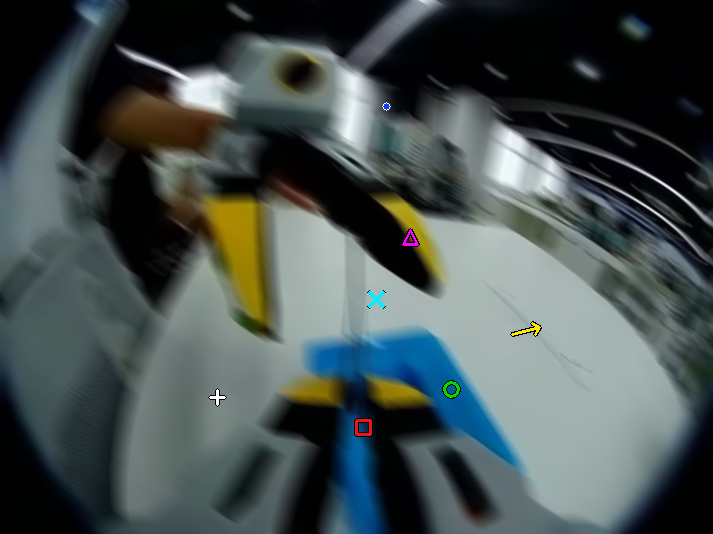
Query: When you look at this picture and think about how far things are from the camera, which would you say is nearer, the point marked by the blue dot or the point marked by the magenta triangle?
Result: The point marked by the magenta triangle
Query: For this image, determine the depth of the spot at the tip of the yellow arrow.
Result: 0.324 meters
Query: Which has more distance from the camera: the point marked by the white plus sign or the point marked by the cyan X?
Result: The point marked by the cyan X
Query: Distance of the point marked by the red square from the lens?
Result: 0.171 meters
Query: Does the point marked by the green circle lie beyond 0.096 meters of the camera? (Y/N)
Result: Y
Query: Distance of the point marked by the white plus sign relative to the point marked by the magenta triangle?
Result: 0.212 meters
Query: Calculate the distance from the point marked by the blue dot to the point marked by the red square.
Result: 2.092 meters
